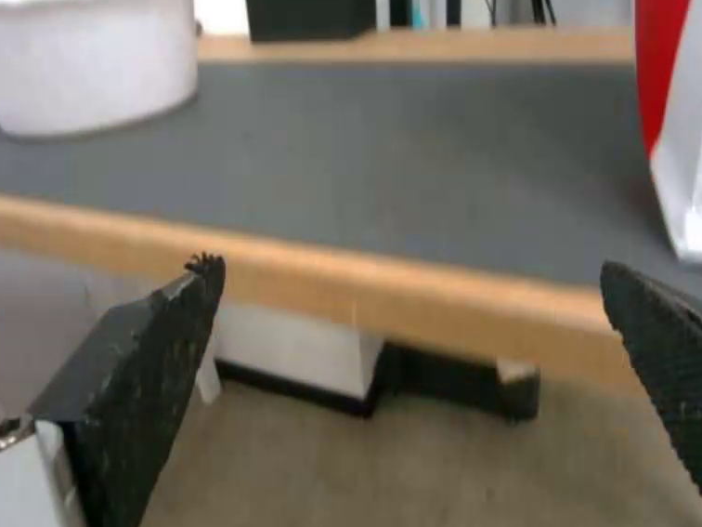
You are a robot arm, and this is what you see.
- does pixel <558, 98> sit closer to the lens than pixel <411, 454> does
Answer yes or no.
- Yes.
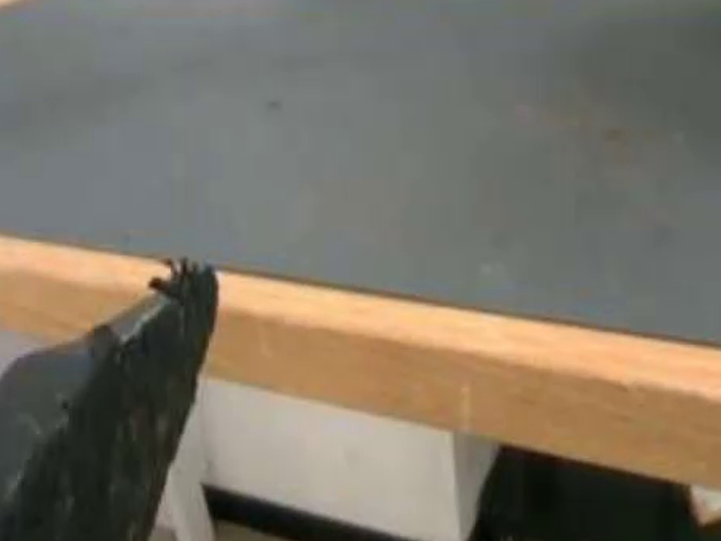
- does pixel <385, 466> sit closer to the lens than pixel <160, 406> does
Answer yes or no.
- No.
